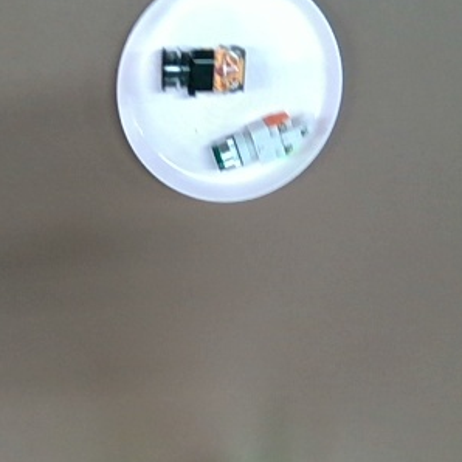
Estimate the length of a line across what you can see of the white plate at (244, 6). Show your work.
Actual size ≈ 18.6 cm
Edges: (117, 84), (341, 84)
Size in pixels = 341 − 117 = 224 px
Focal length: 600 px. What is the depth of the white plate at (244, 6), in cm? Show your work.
Distance from the camera = focal length × actual size / size in pixels = 600 × 18.6 / 224 = 49.8 cm
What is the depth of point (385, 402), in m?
0.651
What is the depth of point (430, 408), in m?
0.654
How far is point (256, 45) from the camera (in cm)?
48.8
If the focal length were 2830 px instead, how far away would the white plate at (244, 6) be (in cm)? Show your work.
Distance from the camera = focal length × actual size / size in pixels = 2830 × 18.6 / 224 = 235.0 cm
